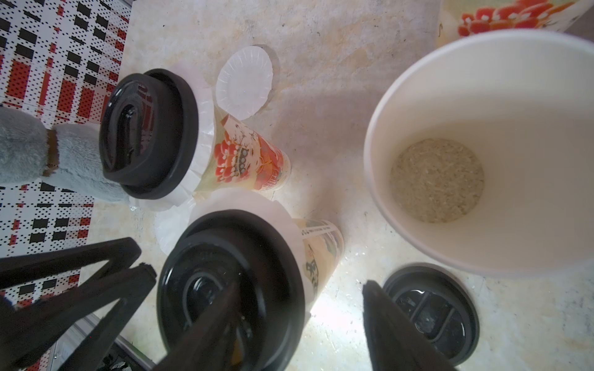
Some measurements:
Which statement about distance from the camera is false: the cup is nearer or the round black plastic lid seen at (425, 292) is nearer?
the round black plastic lid is nearer
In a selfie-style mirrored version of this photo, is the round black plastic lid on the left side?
yes
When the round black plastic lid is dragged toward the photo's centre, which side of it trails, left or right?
right
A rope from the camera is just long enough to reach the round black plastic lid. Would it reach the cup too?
yes
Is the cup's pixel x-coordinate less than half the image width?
no
